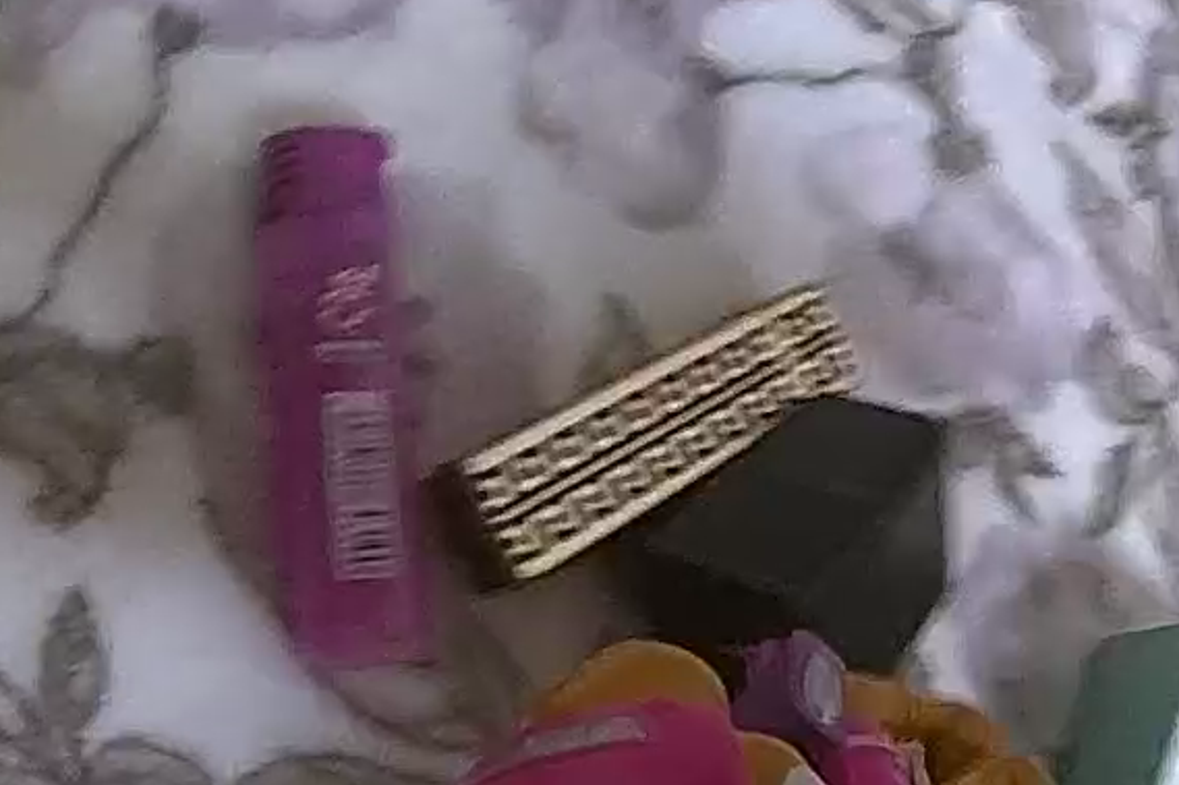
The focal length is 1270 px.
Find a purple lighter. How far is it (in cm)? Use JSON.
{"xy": [328, 317], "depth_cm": 17.7}
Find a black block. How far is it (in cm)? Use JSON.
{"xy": [823, 522], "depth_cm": 18.0}
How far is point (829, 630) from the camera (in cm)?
18.3
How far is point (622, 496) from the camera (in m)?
0.193
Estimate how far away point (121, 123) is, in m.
0.175
